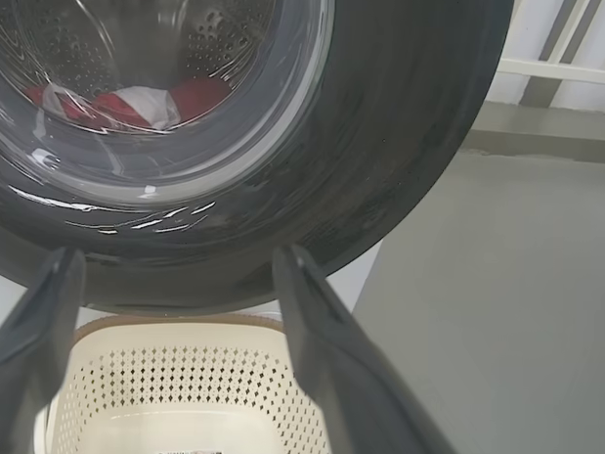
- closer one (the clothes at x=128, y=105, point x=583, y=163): clothes at x=128, y=105
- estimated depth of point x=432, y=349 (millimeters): 839
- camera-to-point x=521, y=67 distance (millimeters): 1610
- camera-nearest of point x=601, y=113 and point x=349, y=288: point x=349, y=288
